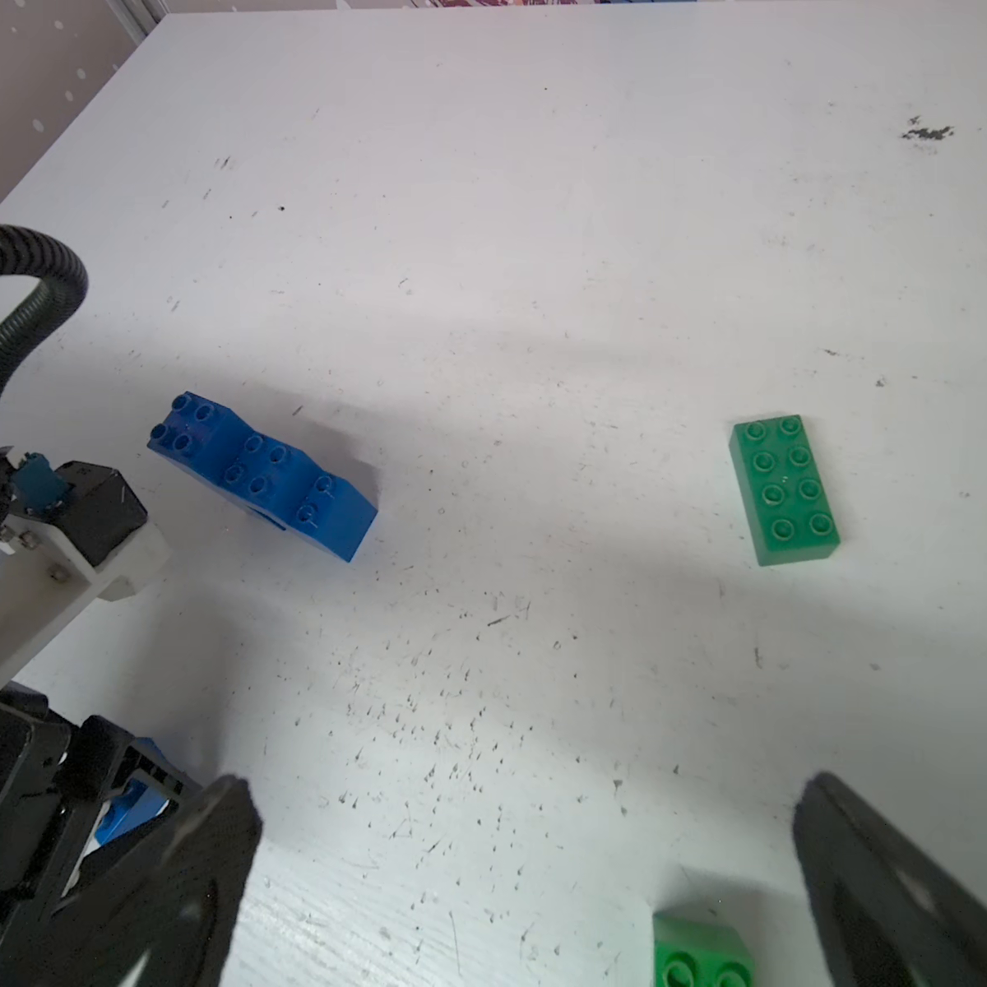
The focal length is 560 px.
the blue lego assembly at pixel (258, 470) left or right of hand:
left
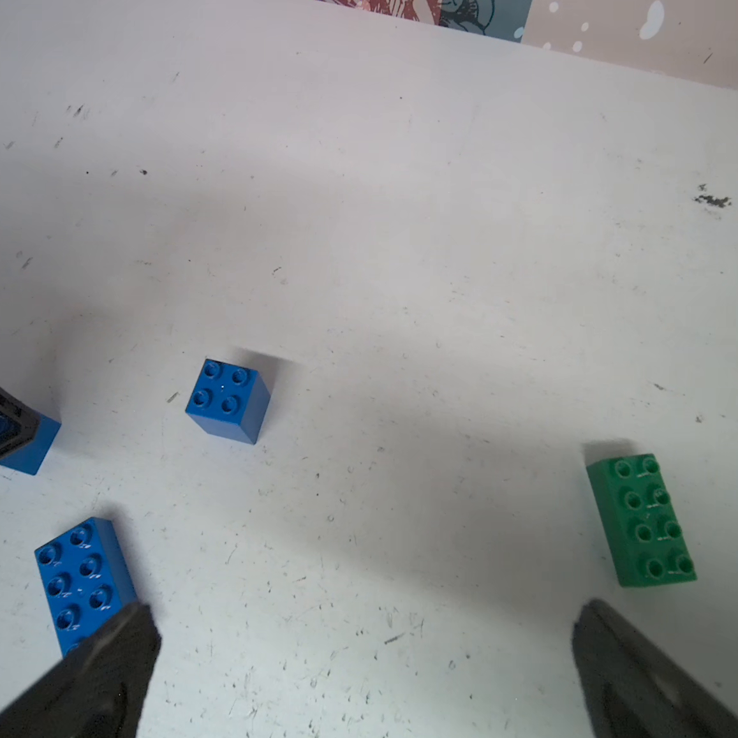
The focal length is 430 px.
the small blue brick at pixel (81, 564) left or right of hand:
left
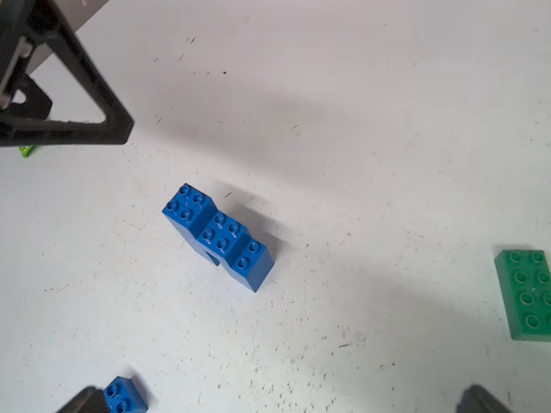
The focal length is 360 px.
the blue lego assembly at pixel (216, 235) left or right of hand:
left
